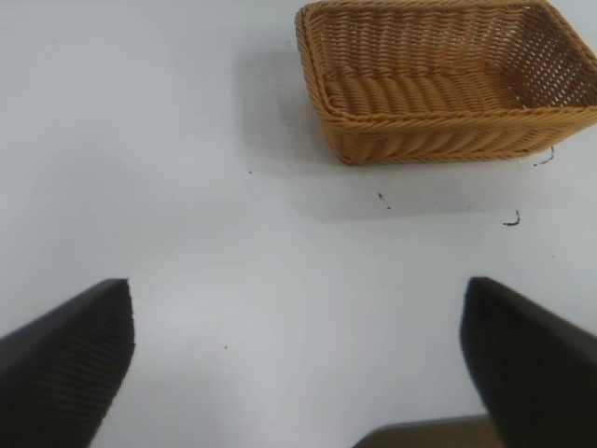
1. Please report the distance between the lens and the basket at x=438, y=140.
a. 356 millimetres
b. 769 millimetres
a. 356 millimetres
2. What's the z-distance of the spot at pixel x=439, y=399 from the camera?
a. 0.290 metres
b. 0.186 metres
a. 0.290 metres
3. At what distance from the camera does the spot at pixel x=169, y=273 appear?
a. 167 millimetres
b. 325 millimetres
b. 325 millimetres
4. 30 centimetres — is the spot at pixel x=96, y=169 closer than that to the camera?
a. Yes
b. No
b. No
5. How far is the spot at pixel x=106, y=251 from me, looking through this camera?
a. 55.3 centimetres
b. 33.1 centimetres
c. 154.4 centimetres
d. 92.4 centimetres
b. 33.1 centimetres
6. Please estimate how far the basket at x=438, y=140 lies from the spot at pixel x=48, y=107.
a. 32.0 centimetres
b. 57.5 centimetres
a. 32.0 centimetres
